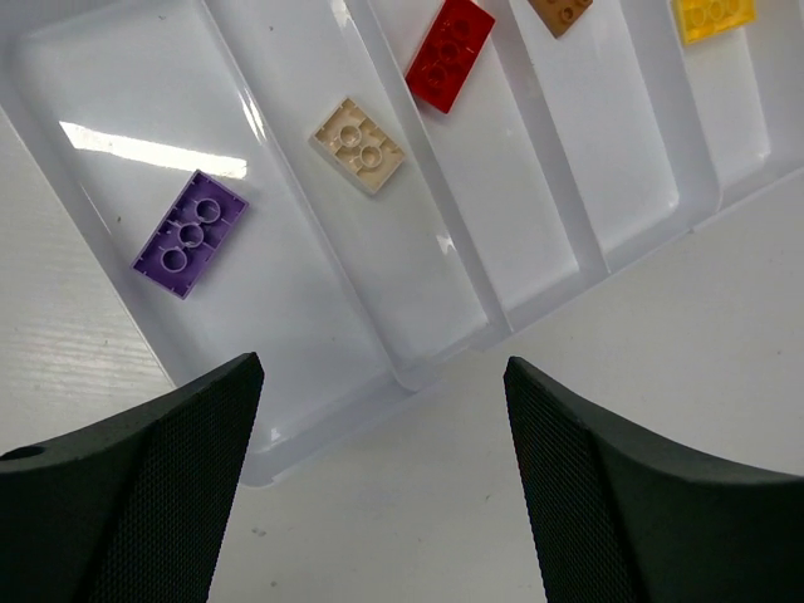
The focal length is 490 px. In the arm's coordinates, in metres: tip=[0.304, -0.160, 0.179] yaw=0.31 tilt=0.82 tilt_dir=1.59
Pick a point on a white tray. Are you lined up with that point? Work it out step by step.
White tray: pixel (314, 325)
Where the gripper would land, going straight down: (315, 305)
Gap right in the picture ≈ -0.001 m
Gap up in the picture ≈ -0.012 m
Picture right, in the arm's axes = (cos(yaw), sin(yaw)) = (cos(0.31), sin(0.31)) = (0.952, 0.305)
Picture up, in the arm's axes = (-sin(yaw), cos(yaw)) = (-0.305, 0.952)
Move = gap right × picture right + gap up × picture up = -0.001 × (0.952, 0.305) + (-0.012) × (-0.305, 0.952) = (0.003, -0.012) m
New position = tip + move = (0.304, -0.160) + (0.003, -0.012) = (0.307, -0.172) m
Length of the move = √(0.003² + (-0.012)²) = 0.012 m
Lined up (within 0.02 m)? 0.012 < 0.02, so yes
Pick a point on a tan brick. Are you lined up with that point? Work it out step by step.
Tan brick: pixel (359, 147)
Where the gripper would land, going straight down: (315, 305)
Gap right in the picture ≈ 0.024 m
Gap up in the picture ≈ 0.093 m
Picture right, in the arm's axes = (cos(yaw), sin(yaw)) = (cos(0.31), sin(0.31)) = (0.952, 0.305)
Picture up, in the arm's axes = (-sin(yaw), cos(yaw)) = (-0.305, 0.952)
Move = gap right × picture right + gap up × picture up = 0.024 × (0.952, 0.305) + 0.093 × (-0.305, 0.952) = (-0.006, 0.096) m
New position = tip + move = (0.304, -0.160) + (-0.006, 0.096) = (0.298, -0.064) m
Length of the move = √((-0.006)² + 0.096²) = 0.096 m
Lined up (within 0.02 m)? 0.096 ≥ 0.02, so no
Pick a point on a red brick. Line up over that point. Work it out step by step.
Red brick: pixel (451, 53)
Where the gripper would land, going straight down: (315, 305)
Gap right in the picture ≈ 0.078 m
Gap up in the picture ≈ 0.151 m
Picture right, in the arm's axes = (cos(yaw), sin(yaw)) = (cos(0.31), sin(0.31)) = (0.952, 0.305)
Picture up, in the arm's axes = (-sin(yaw), cos(yaw)) = (-0.305, 0.952)
Move = gap right × picture right + gap up × picture up = 0.078 × (0.952, 0.305) + 0.151 × (-0.305, 0.952) = (0.028, 0.168) m
New position = tip + move = (0.304, -0.160) + (0.028, 0.168) = (0.332, 0.008) m
Length of the move = √(0.028² + 0.168²) = 0.170 m
Lined up before the move (within 0.02 m)? 0.170 ≥ 0.02, so no
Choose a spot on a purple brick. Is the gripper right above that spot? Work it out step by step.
Purple brick: pixel (190, 234)
Where the gripper would land, going straight down: (315, 305)
Gap right in the picture ≈ -0.070 m
Gap up in the picture ≈ 0.043 m
Picture right, in the arm's axes = (cos(yaw), sin(yaw)) = (cos(0.31), sin(0.31)) = (0.952, 0.305)
Picture up, in the arm's axes = (-sin(yaw), cos(yaw)) = (-0.305, 0.952)
Move = gap right × picture right + gap up × picture up = -0.070 × (0.952, 0.305) + 0.043 × (-0.305, 0.952) = (-0.080, 0.020) m
New position = tip + move = (0.304, -0.160) + (-0.080, 0.020) = (0.224, -0.140) m
Length of the move = √((-0.080)² + 0.020²) = 0.082 m
Lined up (within 0.02 m)? 0.082 ≥ 0.02, so no
